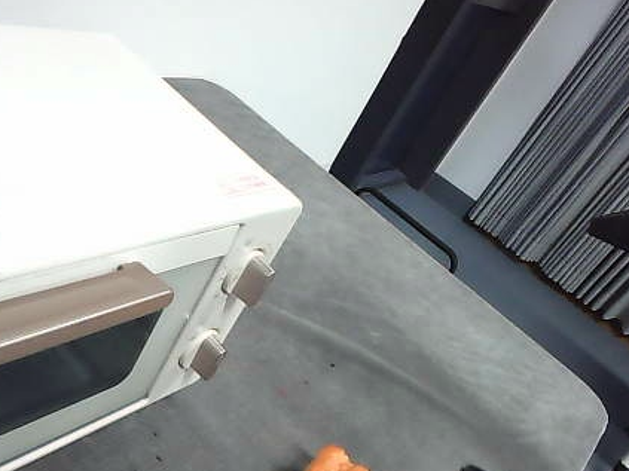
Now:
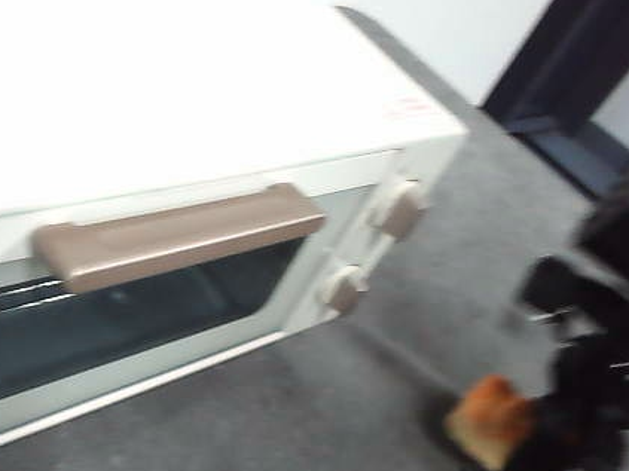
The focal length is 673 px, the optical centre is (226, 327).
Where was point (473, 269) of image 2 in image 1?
[329, 322]
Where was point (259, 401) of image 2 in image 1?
[128, 470]
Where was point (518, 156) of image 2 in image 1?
[363, 214]
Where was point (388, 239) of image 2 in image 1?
[241, 304]
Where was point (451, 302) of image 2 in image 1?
[310, 355]
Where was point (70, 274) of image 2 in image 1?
out of view
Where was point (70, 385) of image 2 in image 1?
out of view
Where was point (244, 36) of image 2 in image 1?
[88, 122]
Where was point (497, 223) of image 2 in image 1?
[348, 277]
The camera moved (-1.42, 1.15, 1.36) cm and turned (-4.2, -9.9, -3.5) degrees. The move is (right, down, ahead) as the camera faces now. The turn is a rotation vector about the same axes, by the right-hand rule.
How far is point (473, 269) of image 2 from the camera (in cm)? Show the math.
Same point in image 1: (329, 322)
Lens distortion: small
With the camera's turn undone = (329, 322) rotated by (4.2, 9.9, 3.5) degrees = (455, 281)
Parallax in x = 455 − 473 = -18 px
Pixels from centre = 455 − 226 = 229 px
Depth = (focal length × move right − pixels from centre × move ahead) / parallax = (673 × (-1.42) − 229 × 1.36) / (-18) = (-955.66 − 311.44) / (-18) = -1267.1 / (-18) = 70.4 cm
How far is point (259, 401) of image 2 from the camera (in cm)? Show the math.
Same point in image 1: (128, 470)
Lens distortion: small
With the camera's turn undone = (128, 470) rotated by (4.2, 9.9, 3.5) degrees = (239, 415)
Parallax in x = 239 − 259 = -20 px
Pixels from centre = 239 − 226 = 13 px
Depth = (focal length × move right − pixels from centre × move ahead) / parallax = (673 × (-1.42) − 13 × 1.36) / (-20) = (-955.66 − 17.68) / (-20) = -973.34 / (-20) = 48.7 cm
